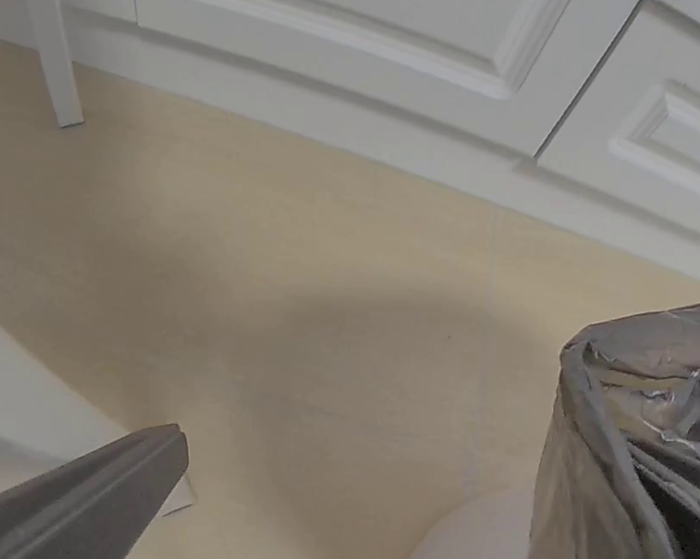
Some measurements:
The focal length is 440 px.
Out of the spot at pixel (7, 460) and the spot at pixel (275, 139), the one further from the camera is the spot at pixel (275, 139).
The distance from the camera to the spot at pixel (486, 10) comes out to 27.5cm.
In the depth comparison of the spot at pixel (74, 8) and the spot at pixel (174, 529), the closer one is the spot at pixel (174, 529).
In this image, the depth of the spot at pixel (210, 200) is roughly 38.9cm.
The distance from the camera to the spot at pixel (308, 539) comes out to 28.0cm.
